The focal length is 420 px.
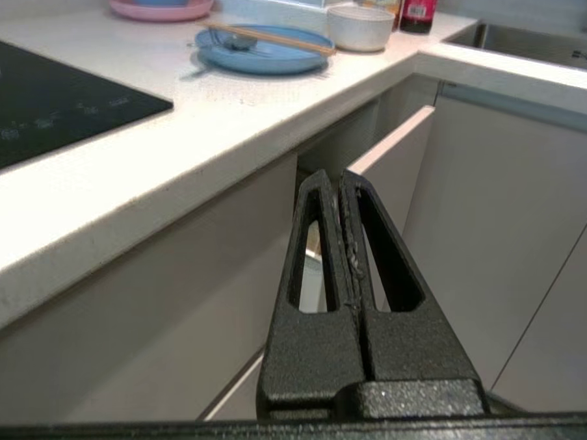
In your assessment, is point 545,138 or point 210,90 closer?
point 210,90

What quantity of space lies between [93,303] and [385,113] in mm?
615

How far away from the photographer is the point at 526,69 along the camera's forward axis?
685mm

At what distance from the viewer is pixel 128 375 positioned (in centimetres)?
41.5

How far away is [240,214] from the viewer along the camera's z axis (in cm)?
48.0

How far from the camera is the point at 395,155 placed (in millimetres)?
612

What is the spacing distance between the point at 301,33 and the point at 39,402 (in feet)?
1.943

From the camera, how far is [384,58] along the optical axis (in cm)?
67.3

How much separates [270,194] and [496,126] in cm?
45.2

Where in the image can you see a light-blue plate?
[267, 55]

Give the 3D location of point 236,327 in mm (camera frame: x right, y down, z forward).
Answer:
(-79, 150, 584)

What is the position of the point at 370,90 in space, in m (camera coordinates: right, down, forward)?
(0.110, -0.185, 0.604)

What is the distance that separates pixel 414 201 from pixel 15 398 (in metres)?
0.754

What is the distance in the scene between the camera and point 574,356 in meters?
0.863

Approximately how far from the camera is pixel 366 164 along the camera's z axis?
527 millimetres

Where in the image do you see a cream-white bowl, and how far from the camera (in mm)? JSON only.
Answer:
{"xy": [359, 26], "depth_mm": 658}

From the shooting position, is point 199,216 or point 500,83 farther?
point 500,83

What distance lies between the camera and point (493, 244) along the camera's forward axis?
2.746ft

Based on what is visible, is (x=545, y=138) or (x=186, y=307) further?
(x=545, y=138)
